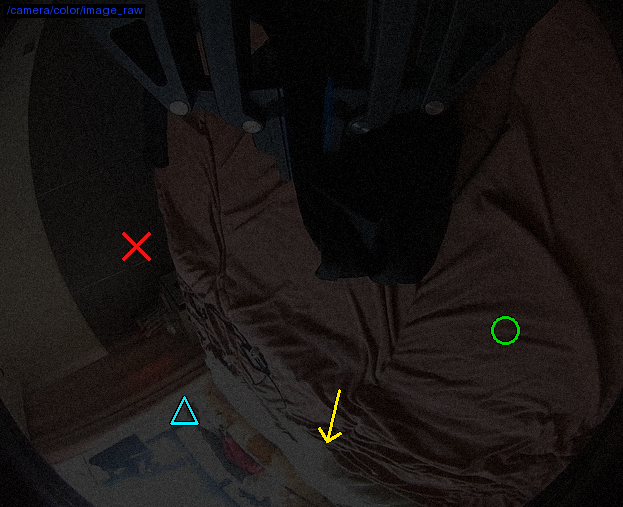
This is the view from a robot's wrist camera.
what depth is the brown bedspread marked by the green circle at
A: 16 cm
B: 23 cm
A
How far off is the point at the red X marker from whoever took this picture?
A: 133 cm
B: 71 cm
A
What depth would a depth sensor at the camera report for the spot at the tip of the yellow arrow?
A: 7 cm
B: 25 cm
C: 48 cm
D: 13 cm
C
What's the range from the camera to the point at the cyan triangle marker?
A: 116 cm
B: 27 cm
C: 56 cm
A
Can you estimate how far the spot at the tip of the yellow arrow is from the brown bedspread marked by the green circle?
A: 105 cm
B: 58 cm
B
